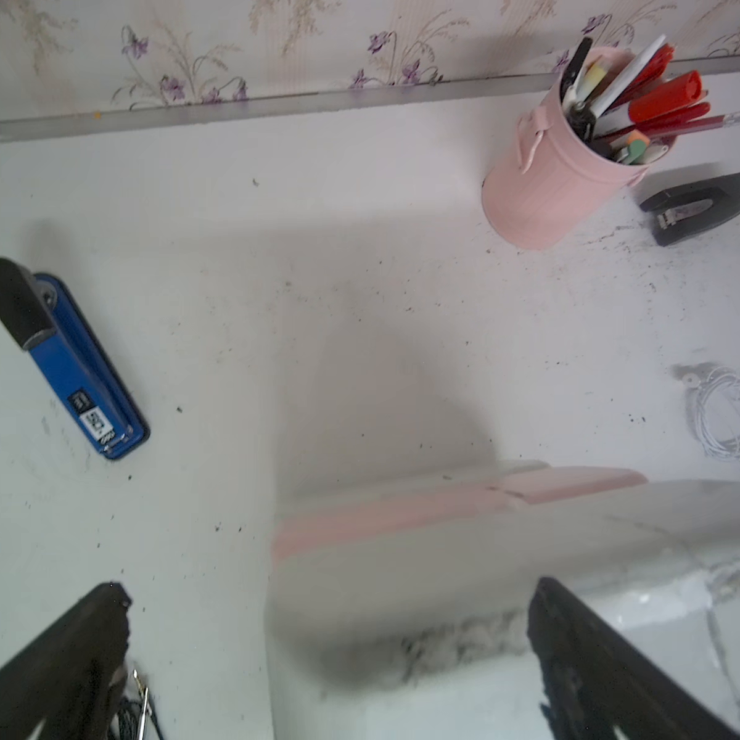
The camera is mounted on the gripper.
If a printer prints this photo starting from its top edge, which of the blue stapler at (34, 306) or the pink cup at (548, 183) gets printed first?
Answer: the pink cup
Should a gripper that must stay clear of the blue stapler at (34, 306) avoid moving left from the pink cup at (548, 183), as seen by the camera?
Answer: yes
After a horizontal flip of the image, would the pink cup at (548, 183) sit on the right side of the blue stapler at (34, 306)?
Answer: no
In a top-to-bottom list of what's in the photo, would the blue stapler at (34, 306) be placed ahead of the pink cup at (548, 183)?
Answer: no
